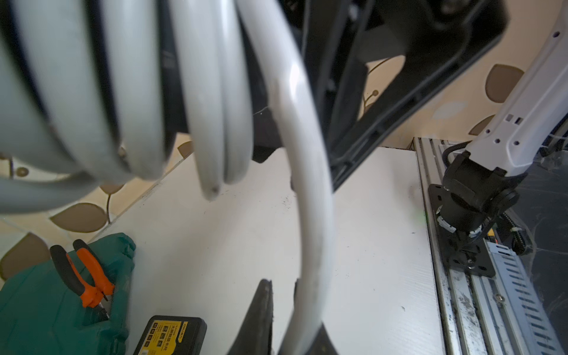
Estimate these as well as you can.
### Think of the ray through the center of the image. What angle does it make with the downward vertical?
49°

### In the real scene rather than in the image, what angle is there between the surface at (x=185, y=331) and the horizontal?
1°

